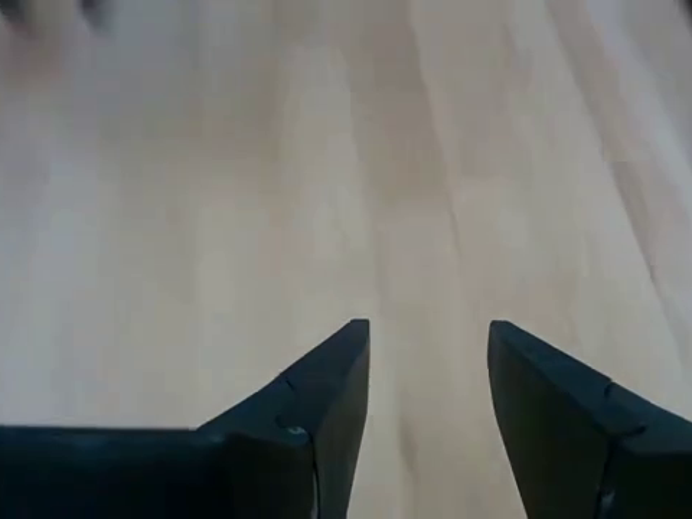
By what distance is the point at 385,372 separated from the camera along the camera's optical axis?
0.727ft

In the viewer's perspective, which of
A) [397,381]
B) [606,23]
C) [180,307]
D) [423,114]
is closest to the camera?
[397,381]

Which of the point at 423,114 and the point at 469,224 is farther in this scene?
the point at 423,114

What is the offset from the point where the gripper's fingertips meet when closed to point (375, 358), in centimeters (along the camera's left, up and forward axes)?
(0.3, -2.8, 11.7)

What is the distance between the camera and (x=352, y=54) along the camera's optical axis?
30.5 cm

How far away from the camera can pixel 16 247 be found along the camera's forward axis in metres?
0.263

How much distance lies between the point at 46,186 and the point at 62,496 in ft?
0.952

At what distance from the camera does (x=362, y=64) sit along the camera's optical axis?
0.302 meters

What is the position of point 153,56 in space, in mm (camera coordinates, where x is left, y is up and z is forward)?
(126, 133, 315)

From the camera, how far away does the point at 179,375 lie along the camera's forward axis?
8.98 inches

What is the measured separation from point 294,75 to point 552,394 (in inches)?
10.81

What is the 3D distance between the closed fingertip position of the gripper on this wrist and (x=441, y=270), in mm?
137

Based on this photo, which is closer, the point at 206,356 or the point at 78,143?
the point at 206,356

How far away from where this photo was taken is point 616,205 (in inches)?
9.82

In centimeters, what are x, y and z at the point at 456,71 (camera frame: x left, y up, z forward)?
(-7.1, 12.0, 29.5)

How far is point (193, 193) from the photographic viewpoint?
27.0cm

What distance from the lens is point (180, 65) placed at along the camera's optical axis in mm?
310

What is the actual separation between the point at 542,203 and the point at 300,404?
0.733 ft

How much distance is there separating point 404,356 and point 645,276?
133mm

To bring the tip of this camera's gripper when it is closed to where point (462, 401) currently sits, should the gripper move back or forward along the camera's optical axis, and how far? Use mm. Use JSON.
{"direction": "forward", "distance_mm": 105}

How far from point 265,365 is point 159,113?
0.174 metres

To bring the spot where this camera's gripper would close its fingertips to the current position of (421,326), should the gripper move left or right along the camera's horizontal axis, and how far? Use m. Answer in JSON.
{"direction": "right", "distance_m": 0.020}

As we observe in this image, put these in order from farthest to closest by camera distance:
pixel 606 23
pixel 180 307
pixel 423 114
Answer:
1. pixel 606 23
2. pixel 423 114
3. pixel 180 307

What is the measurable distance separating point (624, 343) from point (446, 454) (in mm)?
104

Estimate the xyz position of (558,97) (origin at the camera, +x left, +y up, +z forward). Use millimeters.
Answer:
(-133, 101, 282)

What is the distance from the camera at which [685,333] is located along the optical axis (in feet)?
0.718
